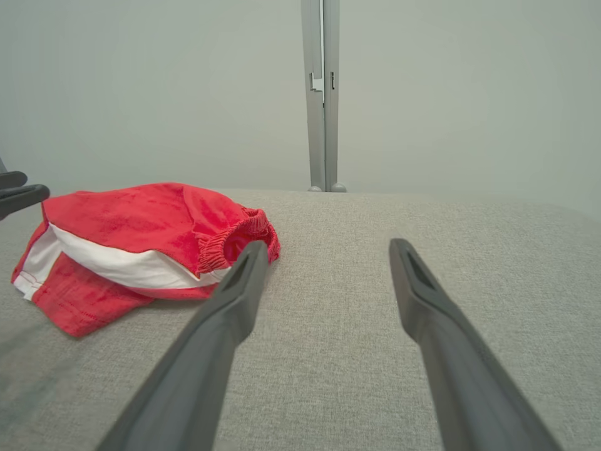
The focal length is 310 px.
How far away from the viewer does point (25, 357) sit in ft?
0.76

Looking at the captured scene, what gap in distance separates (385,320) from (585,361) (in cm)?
13.9

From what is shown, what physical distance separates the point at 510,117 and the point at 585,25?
189mm

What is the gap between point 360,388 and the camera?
0.20 m

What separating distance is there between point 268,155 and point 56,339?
1.877 ft

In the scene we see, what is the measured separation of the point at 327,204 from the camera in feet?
1.36

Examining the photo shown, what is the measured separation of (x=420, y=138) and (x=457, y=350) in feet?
2.23

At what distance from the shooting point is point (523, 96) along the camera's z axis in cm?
58.2

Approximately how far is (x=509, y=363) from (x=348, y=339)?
11.1cm

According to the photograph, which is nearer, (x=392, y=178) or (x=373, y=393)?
(x=373, y=393)

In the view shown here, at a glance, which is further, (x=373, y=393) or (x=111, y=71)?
(x=111, y=71)

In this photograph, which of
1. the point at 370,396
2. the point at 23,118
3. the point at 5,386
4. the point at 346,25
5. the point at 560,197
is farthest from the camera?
the point at 23,118

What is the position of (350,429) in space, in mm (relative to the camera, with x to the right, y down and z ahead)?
(30, 119, 178)

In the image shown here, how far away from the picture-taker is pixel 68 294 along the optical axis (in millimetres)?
259

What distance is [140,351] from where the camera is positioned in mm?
229

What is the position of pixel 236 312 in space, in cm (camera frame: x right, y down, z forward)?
(-1.6, 2.2, 8.0)

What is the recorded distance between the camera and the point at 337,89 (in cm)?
64.6

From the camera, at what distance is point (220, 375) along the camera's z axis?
0.07m

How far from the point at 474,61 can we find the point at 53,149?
104.8 centimetres

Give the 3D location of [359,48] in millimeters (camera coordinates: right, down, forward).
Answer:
(118, -350, 599)

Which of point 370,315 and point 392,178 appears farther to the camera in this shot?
point 392,178

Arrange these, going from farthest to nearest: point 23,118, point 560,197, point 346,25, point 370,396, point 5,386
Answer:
point 23,118 > point 560,197 > point 346,25 > point 5,386 > point 370,396

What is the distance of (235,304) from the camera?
79 mm
